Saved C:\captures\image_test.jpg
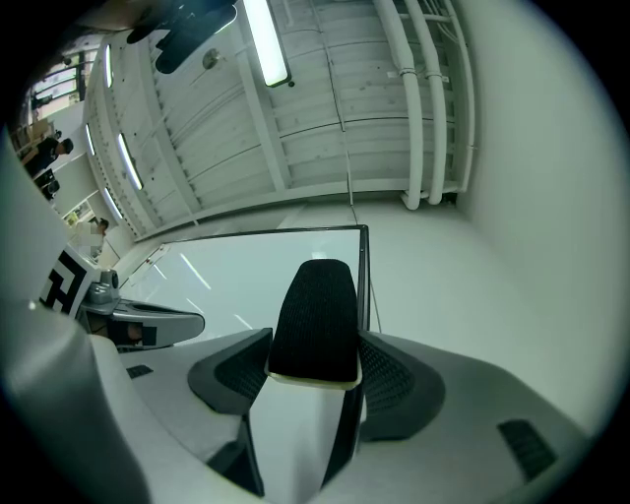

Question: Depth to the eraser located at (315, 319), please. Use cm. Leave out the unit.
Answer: 10.2

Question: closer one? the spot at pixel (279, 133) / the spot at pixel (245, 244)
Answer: spot at pixel (245, 244)

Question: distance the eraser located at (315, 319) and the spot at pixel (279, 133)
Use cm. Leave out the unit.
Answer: 167.7

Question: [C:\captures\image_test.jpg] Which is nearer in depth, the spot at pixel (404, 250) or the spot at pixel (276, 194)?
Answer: spot at pixel (404, 250)

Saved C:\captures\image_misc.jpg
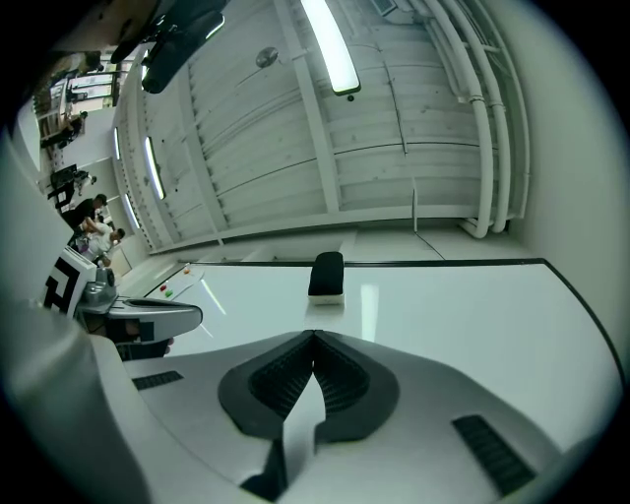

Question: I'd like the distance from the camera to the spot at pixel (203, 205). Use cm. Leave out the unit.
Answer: 176.3

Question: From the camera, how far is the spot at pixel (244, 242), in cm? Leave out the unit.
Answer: 175.9

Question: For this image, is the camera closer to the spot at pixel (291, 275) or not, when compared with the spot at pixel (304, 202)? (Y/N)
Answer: Y

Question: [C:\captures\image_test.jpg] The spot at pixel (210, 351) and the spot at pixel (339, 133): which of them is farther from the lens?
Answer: spot at pixel (339, 133)

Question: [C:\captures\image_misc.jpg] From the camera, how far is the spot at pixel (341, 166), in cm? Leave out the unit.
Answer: 122.9

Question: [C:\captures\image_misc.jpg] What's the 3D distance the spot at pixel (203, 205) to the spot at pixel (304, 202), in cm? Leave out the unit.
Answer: 150.8

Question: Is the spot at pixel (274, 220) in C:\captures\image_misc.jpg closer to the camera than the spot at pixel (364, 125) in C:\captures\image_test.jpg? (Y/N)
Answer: N

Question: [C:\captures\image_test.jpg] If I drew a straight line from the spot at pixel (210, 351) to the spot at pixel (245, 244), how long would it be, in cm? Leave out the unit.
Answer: 41.6

